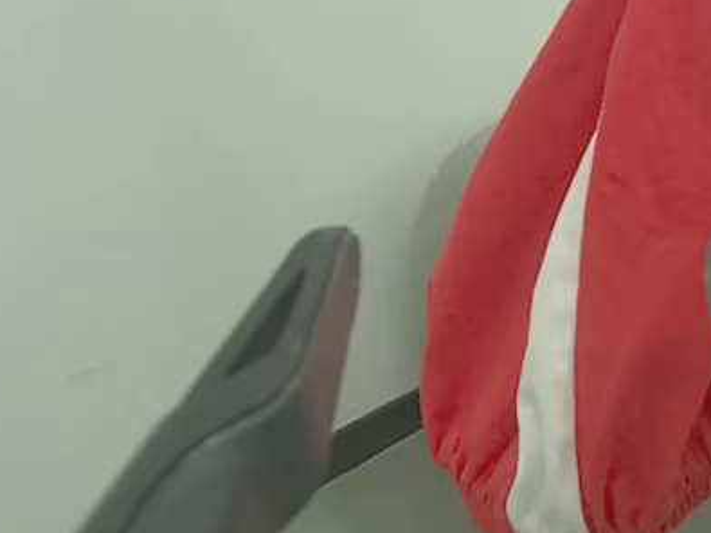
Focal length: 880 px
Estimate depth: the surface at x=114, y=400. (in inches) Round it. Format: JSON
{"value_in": 28}

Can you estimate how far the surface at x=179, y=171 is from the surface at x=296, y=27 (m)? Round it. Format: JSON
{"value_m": 0.13}

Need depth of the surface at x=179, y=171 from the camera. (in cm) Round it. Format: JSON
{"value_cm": 66}

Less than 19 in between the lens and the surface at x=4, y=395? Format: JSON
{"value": false}

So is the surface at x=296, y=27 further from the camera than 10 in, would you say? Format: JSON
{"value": true}

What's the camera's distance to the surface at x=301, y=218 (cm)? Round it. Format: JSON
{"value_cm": 73}

